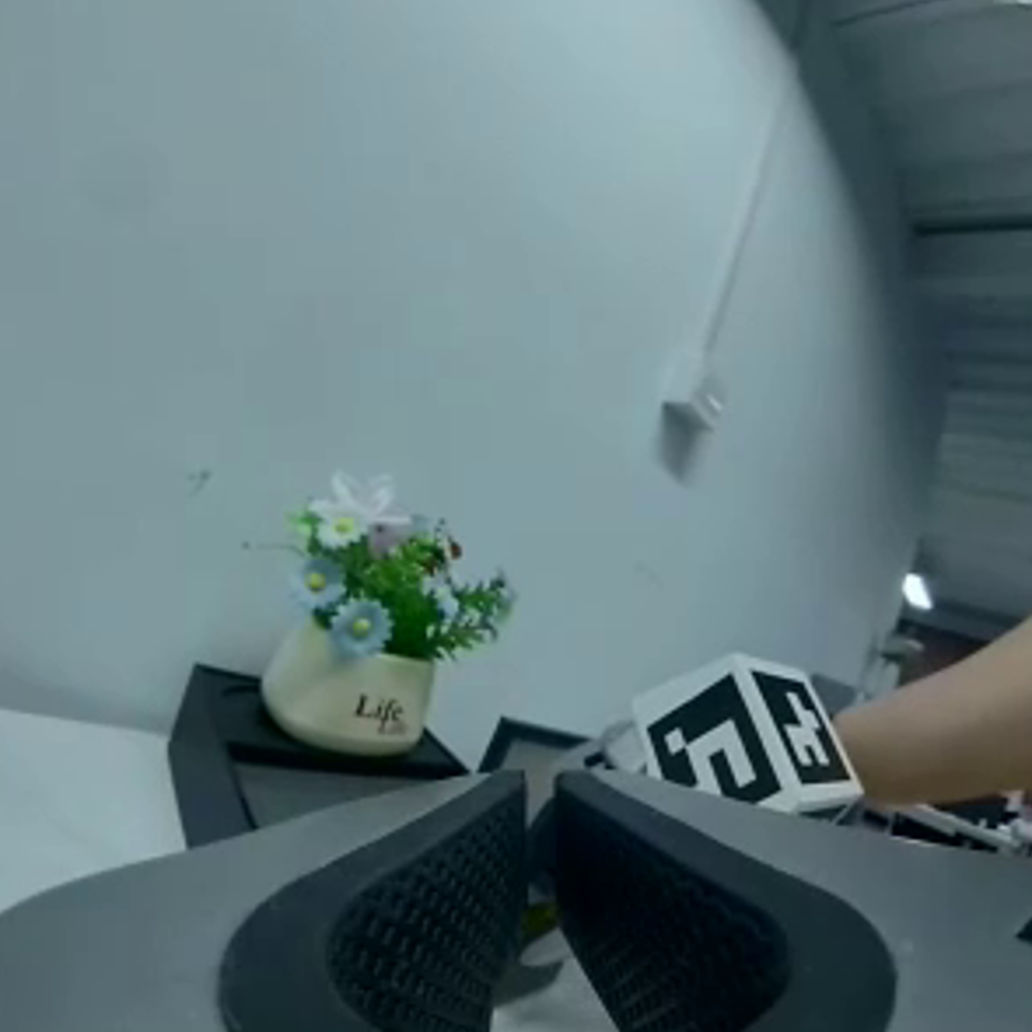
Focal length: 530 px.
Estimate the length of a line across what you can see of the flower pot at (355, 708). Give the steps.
Physical size ≈ 12.2 cm
Opposite edges: (266, 669), (426, 722)
Apparent size = √((426 − 266)² + (722 − 669)²) = 169 px
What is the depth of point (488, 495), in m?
0.561
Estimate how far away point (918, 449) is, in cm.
181.4
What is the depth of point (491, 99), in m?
0.468
